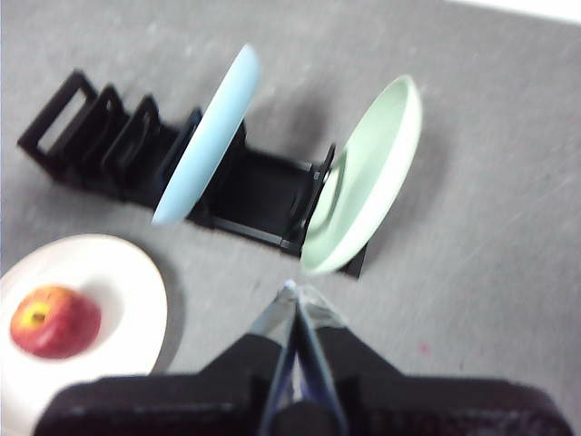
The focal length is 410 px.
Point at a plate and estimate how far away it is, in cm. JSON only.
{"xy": [221, 122], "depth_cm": 33.0}
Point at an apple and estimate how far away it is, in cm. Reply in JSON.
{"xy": [55, 322], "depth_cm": 36.6}
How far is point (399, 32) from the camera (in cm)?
62.7
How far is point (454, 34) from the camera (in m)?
0.619
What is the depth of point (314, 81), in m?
0.589
